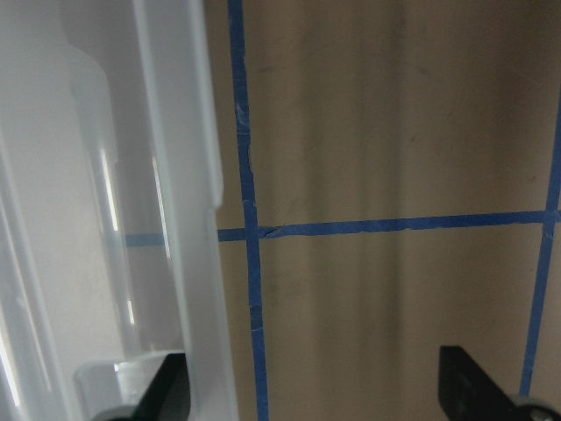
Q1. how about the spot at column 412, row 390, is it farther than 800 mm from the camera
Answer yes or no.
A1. No

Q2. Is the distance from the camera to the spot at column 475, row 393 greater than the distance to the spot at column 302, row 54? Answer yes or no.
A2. No

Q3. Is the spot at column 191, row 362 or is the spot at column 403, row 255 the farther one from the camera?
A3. spot at column 403, row 255

